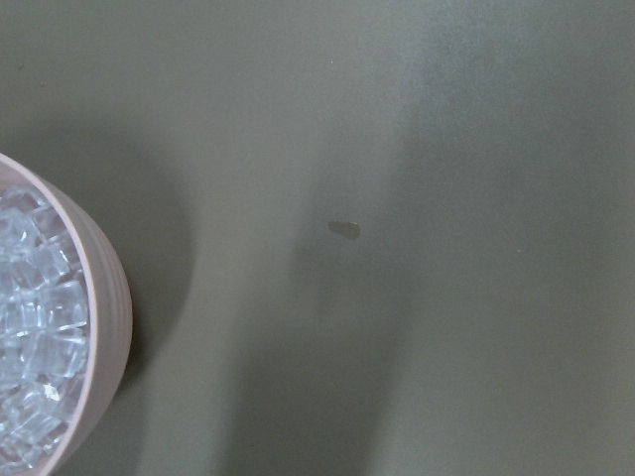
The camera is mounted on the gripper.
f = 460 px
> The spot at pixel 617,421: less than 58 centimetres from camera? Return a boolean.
true
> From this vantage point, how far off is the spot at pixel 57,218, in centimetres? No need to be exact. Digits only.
27
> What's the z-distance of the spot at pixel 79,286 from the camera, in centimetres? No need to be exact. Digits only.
26
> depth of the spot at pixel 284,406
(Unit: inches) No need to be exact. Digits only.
12
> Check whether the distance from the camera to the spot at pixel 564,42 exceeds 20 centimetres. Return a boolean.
true
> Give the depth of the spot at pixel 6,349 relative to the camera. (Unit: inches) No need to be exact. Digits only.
10
